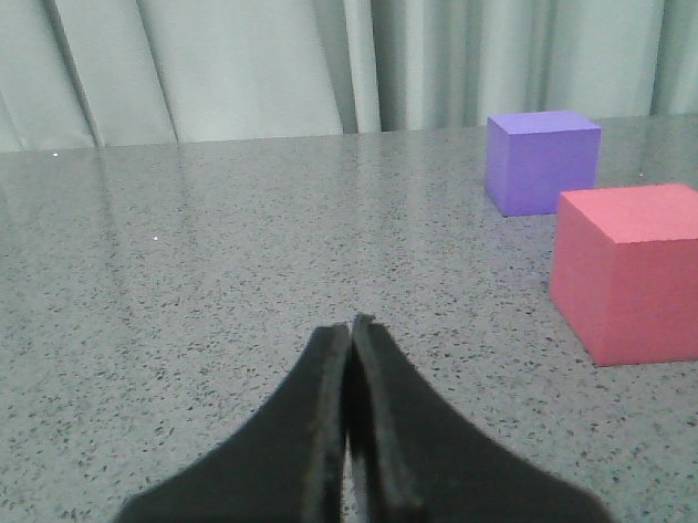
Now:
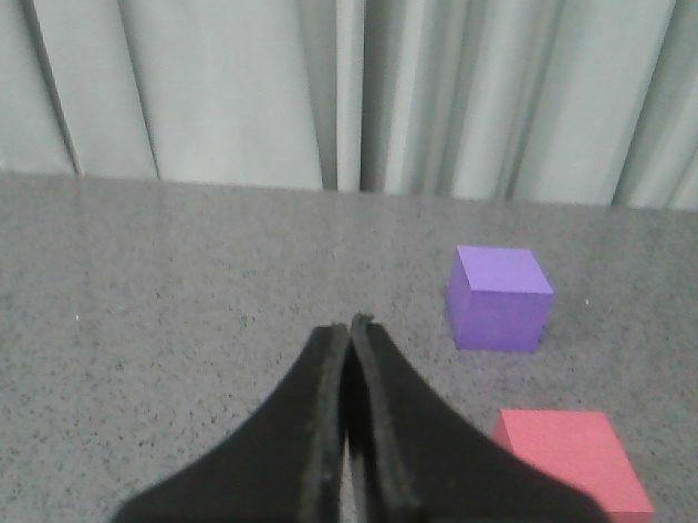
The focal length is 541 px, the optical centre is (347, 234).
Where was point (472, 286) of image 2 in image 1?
[510, 133]
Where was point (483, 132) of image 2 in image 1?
[502, 50]
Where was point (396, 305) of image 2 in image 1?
[431, 194]
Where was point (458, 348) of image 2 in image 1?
[505, 216]
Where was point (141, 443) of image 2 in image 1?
[163, 304]
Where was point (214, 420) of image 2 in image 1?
[242, 283]
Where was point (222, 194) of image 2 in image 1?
[242, 146]
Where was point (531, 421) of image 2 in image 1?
[596, 194]
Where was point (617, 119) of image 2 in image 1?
[641, 19]
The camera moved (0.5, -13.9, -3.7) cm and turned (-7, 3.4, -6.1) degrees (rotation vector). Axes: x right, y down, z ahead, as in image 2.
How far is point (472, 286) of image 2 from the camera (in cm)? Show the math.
Match in image 1: (510, 133)
Lens distortion: small
With the camera's turn undone = (510, 133) rotated by (7, -3.4, 6.1) degrees = (493, 82)
Disparity in y = 82 - 286 = -204 px
Pixels from centre = 82 - 234 = -152 px
Depth = (focal length × move down - pixels from centre × move ahead) / disparity = (541 × (-13.9) - (-152) × (-3.7)) / (-204) = (-7519.9 - 562.4) / (-204) = -8082.3 / (-204) = 39.6 cm
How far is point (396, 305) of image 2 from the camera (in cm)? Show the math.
Match in image 1: (431, 194)
Lens distortion: small
With the camera's turn undone = (431, 194) rotated by (7, -3.4, 6.1) degrees = (407, 135)
Disparity in y = 135 - 305 = -170 px
Pixels from centre = 135 - 234 = -99 px
Depth = (focal length × move down - pixels from centre × move ahead) / disparity = (541 × (-13.9) - (-99) × (-3.7)) / (-170) = (-7519.9 - 366.3) / (-170) = -7886.2 / (-170) = 46.4 cm
